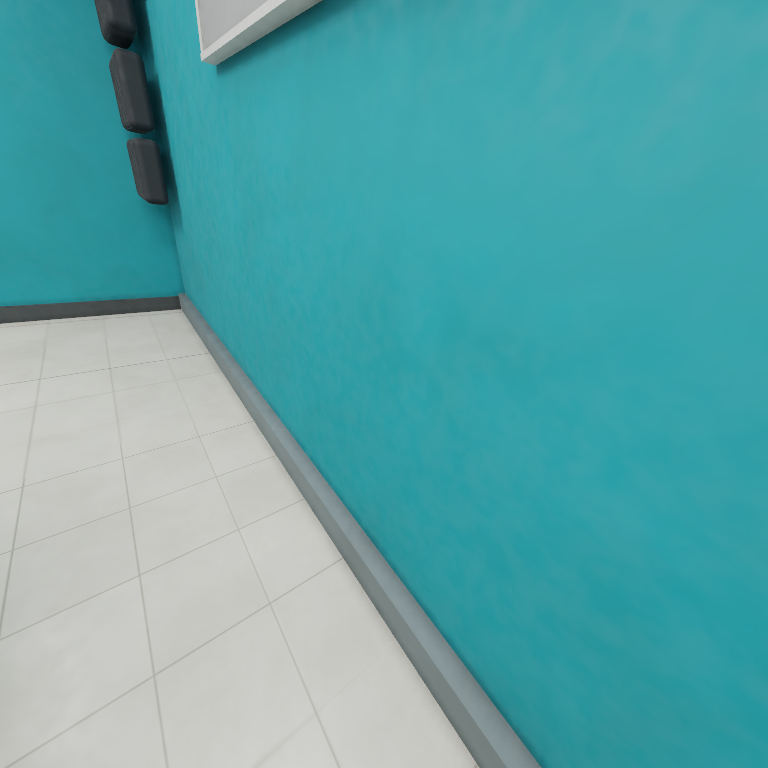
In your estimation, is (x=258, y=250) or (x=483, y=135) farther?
(x=258, y=250)

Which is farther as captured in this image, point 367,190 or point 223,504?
point 223,504

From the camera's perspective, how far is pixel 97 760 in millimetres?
698

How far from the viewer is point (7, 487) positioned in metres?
1.221

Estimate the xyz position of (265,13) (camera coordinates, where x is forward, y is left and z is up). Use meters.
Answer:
(0.772, 0.282, 0.881)

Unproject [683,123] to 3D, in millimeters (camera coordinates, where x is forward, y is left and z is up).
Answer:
(318, -293, 255)

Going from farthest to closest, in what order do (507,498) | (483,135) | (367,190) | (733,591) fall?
(367,190)
(507,498)
(483,135)
(733,591)

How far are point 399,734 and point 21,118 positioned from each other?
353.8cm

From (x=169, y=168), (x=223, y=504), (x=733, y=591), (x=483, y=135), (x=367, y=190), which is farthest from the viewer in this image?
(x=169, y=168)

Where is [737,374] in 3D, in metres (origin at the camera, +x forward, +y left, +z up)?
(0.328, -0.357, 0.010)

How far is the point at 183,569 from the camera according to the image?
104.9 cm

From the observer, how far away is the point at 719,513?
363 millimetres

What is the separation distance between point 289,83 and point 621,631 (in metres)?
1.345

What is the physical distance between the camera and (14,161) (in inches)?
80.06

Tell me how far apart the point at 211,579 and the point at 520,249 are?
1242 mm

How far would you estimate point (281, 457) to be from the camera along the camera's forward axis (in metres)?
1.472

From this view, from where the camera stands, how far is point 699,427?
1.180 ft

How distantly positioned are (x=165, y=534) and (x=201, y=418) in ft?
2.225

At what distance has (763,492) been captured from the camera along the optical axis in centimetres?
33.2

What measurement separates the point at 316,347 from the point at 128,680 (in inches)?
38.98

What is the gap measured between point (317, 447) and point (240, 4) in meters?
1.331

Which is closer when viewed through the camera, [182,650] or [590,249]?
[590,249]

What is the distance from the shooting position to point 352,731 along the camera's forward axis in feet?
2.568
